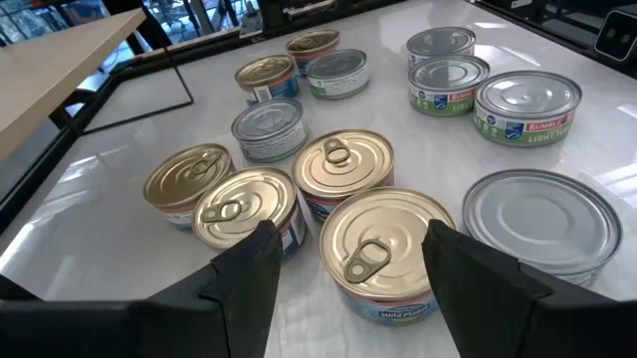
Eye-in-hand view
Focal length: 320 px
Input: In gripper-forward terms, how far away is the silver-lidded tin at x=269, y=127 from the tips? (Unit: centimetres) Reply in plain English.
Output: Along the tool axis, the silver-lidded tin at x=269, y=127 sits beyond the tool tip by 25.8 cm.
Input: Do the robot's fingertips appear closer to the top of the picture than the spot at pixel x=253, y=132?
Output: No.
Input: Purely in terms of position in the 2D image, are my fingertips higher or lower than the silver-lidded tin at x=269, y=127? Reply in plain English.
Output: The fingertips are lower in the 2D image.
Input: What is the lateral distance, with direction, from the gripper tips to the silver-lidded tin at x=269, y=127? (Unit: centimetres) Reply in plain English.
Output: The arm's lateral step to align the jaws with the silver-lidded tin at x=269, y=127 is 6.9 cm left.
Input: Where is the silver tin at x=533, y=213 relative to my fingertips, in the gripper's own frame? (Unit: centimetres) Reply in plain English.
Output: Measured from the fingertips in the gripper frame, the silver tin at x=533, y=213 lies 12.9 cm right, 3.5 cm down and 9.4 cm forward.
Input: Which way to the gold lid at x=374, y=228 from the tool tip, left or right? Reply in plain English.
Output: To reach the gold lid at x=374, y=228, the hand has to go right.
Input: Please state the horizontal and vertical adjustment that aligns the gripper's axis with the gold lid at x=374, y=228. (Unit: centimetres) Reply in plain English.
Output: Aligning the claw with the gold lid at x=374, y=228 in the gripper's frame takes 2.5 cm right and 4.7 cm down.
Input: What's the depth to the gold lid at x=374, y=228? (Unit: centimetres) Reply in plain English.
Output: Relative to the camera, the gold lid at x=374, y=228 sits at a depth of 21.5 cm.
